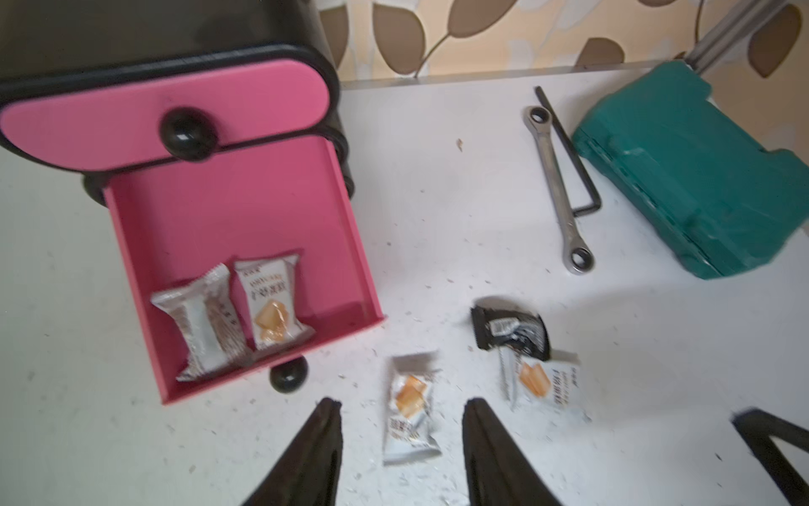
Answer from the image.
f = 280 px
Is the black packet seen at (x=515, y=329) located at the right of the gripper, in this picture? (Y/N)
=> Y
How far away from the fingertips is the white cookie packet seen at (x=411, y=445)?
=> The white cookie packet seen at (x=411, y=445) is located 0.182 m from the end effector's fingertips.
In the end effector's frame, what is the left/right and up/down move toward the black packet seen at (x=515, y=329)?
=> To line the gripper up with the black packet seen at (x=515, y=329) in its own frame, it should move 0.108 m to the right and 0.098 m down.
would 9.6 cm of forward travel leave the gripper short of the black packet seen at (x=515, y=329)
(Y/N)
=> Y
